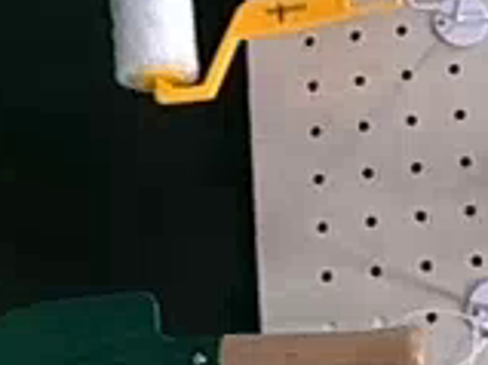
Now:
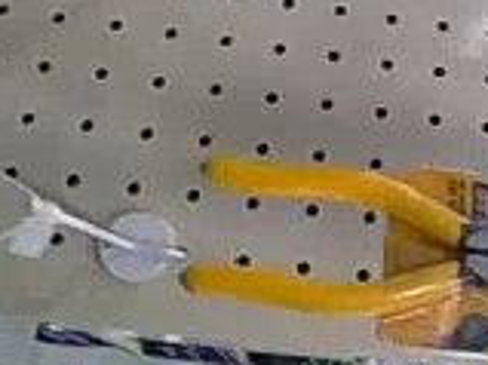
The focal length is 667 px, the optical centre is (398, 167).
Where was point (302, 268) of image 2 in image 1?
out of view
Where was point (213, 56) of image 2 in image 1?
out of view
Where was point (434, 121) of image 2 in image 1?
out of view
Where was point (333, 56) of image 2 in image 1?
out of view
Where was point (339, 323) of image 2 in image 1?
out of view
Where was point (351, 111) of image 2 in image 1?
out of view
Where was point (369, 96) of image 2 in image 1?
out of view
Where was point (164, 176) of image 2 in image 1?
out of view
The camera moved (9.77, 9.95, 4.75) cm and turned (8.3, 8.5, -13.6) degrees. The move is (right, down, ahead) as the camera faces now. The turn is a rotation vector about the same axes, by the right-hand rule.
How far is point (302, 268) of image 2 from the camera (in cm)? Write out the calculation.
Same point in image 1: out of view, so can't triangulate
Estimated depth ≈ 32.3 cm
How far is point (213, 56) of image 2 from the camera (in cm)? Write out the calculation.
Same point in image 1: out of view, so can't triangulate
Estimated depth ≈ 35.0 cm
